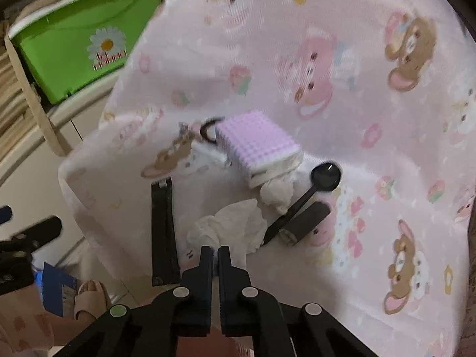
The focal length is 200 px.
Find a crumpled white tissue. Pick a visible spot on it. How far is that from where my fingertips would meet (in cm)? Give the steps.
Where the fingertips would meet: pixel (215, 255), depth ≈ 12.9 cm
Crumpled white tissue: pixel (231, 223), depth ≈ 14.8 cm
Ahead = object depth - fingertip depth = 14.8 - 12.9 = 1.9 cm
Right of the fingertips ≈ 1.1 cm
Down from the fingertips ≈ -1.9 cm
Straight-line distance = √(ahead² + right² + down²) = √(1.9² + 1.1² + (-1.9)²) = 2.9 cm
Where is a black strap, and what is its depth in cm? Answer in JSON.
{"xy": [164, 235], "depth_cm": 16.1}
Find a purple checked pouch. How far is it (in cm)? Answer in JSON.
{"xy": [255, 145], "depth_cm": 15.8}
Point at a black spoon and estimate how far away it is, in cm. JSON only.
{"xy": [314, 185], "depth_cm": 17.5}
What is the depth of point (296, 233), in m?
0.143
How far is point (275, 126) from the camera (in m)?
0.170
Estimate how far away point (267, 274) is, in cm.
13.8
